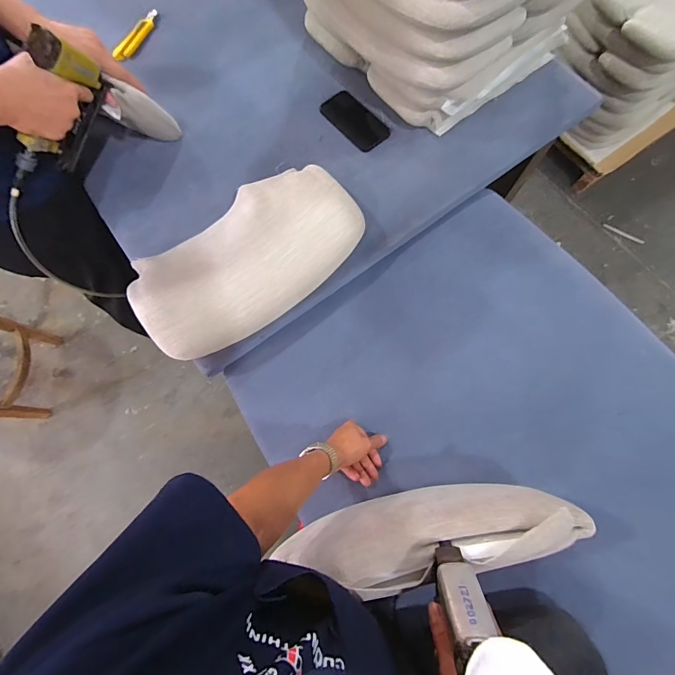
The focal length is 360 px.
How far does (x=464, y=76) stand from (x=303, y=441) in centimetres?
74.5

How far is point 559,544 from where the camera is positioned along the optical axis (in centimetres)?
43.3

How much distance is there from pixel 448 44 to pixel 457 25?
0.04 metres

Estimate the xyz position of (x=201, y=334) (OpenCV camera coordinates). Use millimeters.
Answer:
(-234, -5, 622)

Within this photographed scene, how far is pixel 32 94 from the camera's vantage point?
0.53 metres

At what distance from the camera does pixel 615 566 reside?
0.61 meters

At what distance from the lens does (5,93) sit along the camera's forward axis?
51.1 cm

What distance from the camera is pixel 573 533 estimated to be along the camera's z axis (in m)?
0.44

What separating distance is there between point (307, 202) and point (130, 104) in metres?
0.37

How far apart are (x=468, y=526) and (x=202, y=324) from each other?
50.7 centimetres

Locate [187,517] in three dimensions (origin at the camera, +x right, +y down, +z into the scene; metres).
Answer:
(-0.115, 0.139, 0.277)

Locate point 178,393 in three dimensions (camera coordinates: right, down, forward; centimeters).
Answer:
(-64.9, 22.8, 146.7)

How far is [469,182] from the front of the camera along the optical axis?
2.523 ft

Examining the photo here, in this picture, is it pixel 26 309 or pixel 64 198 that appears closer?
pixel 64 198

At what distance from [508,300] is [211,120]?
0.78m

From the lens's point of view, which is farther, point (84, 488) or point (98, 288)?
point (84, 488)

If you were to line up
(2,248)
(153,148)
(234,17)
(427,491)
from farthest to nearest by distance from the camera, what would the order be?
(234,17)
(153,148)
(2,248)
(427,491)

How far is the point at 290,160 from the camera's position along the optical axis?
2.594ft

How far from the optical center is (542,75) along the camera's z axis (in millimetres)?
832

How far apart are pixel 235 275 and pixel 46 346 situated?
4.432 ft

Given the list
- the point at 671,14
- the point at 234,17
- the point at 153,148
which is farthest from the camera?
the point at 671,14

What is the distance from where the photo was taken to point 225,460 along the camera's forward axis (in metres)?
1.49

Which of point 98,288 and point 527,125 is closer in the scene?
point 527,125
